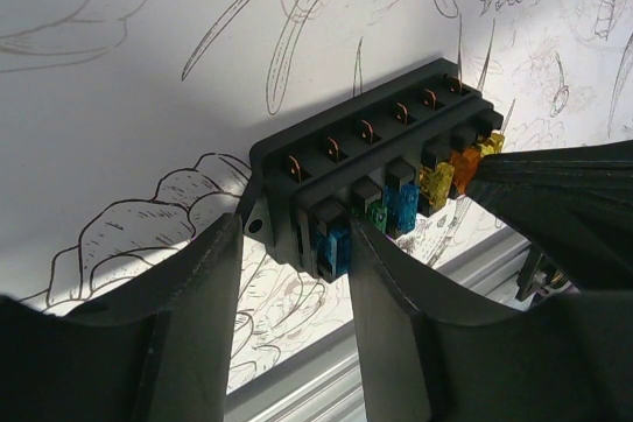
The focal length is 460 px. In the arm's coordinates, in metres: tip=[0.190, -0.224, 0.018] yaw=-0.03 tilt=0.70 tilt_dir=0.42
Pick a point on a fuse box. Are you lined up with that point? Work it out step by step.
Fuse box: pixel (374, 167)
Where the gripper would land, going straight down: (279, 223)
Gap right in the image ≈ 0.028 m
Gap up in the image ≈ 0.018 m
Image right, in the arm's axes = (cos(yaw), sin(yaw)) = (cos(-0.03), sin(-0.03)) = (1.000, -0.030)
Image up, in the arm's axes = (-sin(yaw), cos(yaw)) = (0.030, 1.000)
Move = gap right × image right + gap up × image up = 0.028 × (1.000, -0.030) + 0.018 × (0.030, 1.000) = (0.029, 0.017) m
New position = tip + move = (0.190, -0.224) + (0.029, 0.017) = (0.219, -0.207) m
Length of the move = √(0.029² + 0.017²) = 0.034 m
Lined up (within 0.02 m)? 0.034 ≥ 0.02, so no
